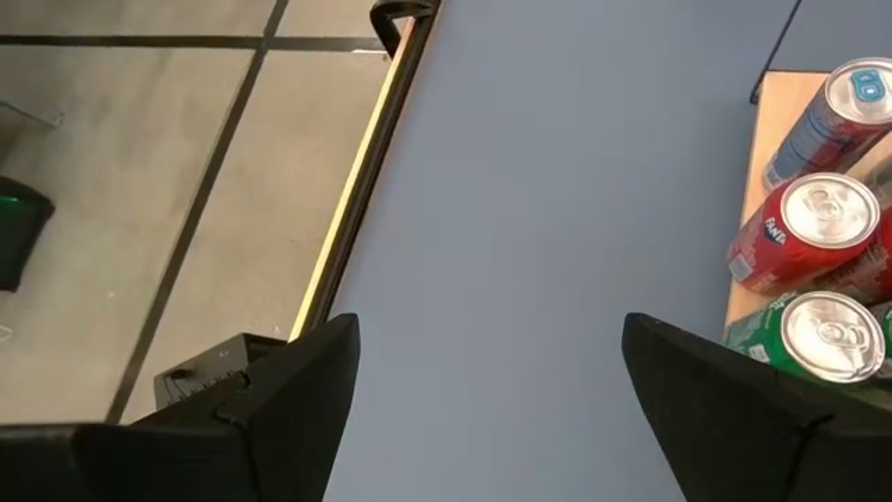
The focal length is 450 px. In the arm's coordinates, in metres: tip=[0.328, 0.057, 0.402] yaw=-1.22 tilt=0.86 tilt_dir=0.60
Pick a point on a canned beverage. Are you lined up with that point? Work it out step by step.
Canned beverage: pixel (843, 123)
Going straight down, the gripper lands at: (572, 448)
Offset right in the image ~ 0.214 m
Offset up in the image ~ 0.187 m
Image right, in the arm's axes = (cos(yaw), sin(yaw)) = (cos(-1.22), sin(-1.22)) = (0.344, -0.939)
Image up, in the arm's axes = (-sin(yaw), cos(yaw)) = (0.939, 0.344)
Move = offset right * image right + offset up * image up = 0.214 * (0.344, -0.939) + 0.187 * (0.939, 0.344) = (0.249, -0.137) m
Target = tip + move = (0.328, 0.057) + (0.249, -0.137) = (0.577, -0.080) m
Distance to move = sqrt(0.249**2 + (-0.137)**2) = 0.284 m
Lined up (within 0.02 m)? 0.284 >= 0.02, so no
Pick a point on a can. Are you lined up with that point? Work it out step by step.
Can: pixel (806, 232)
Going straight down, the gripper lands at: (572, 448)
Offset right in the image ~ 0.177 m
Offset up in the image ~ 0.118 m
Image right, in the arm's axes = (cos(yaw), sin(yaw)) = (cos(-1.22), sin(-1.22)) = (0.344, -0.939)
Image up, in the arm's axes = (-sin(yaw), cos(yaw)) = (0.939, 0.344)
Move = offset right * image right + offset up * image up = 0.177 * (0.344, -0.939) + 0.118 * (0.939, 0.344) = (0.172, -0.126) m
Target = tip + move = (0.328, 0.057) + (0.172, -0.126) = (0.500, -0.069) m
Distance to move = sqrt(0.172**2 + (-0.126)**2) = 0.213 m
Lined up (within 0.02 m)? 0.213 >= 0.02, so no
